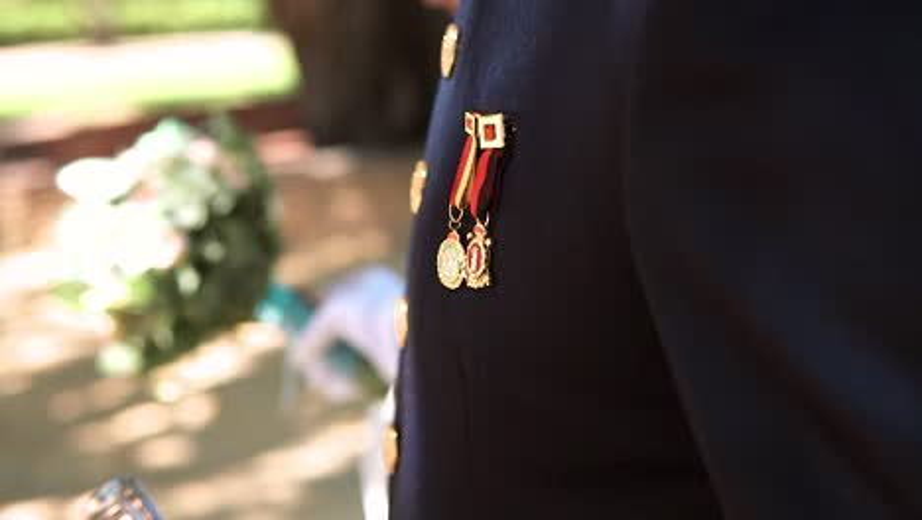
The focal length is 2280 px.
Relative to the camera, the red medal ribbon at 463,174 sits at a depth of 884 mm.
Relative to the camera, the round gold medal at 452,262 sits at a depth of 890 mm.
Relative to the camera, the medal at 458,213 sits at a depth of 893 mm.
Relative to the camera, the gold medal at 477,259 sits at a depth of 870 mm.
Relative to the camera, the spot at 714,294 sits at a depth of 739 mm.
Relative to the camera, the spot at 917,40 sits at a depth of 705 mm.
